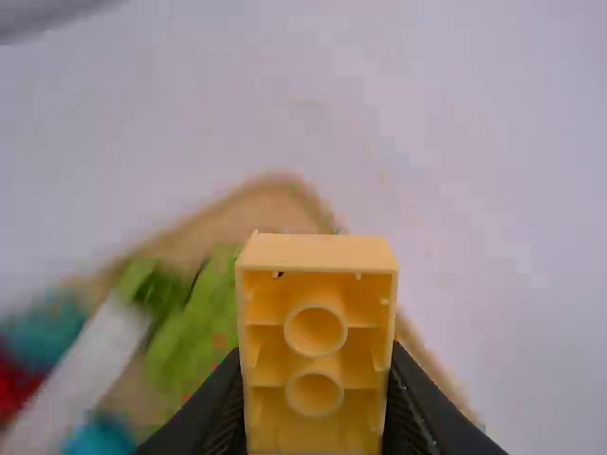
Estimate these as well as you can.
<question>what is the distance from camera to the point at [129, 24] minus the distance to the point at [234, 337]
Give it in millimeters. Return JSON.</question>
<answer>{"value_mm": 76}</answer>
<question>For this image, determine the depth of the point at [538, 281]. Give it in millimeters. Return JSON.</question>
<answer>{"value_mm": 285}</answer>
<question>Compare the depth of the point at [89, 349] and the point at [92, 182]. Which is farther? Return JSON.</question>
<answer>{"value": "point at [92, 182]"}</answer>
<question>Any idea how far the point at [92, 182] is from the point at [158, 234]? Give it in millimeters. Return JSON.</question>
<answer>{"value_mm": 62}</answer>
